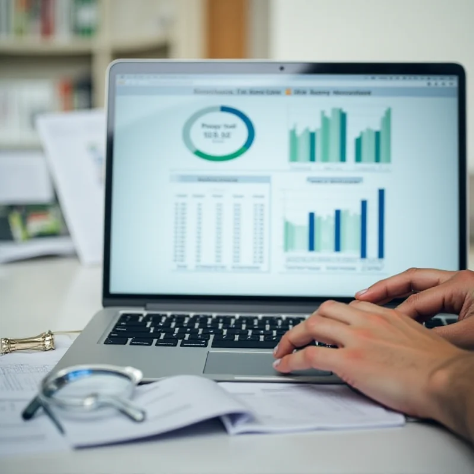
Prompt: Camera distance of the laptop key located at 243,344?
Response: About 630 mm.

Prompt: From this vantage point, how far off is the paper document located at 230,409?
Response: About 495 mm.

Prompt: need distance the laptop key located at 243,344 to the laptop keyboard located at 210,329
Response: About 46 mm.

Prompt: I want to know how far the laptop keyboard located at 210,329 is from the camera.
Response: About 668 mm.

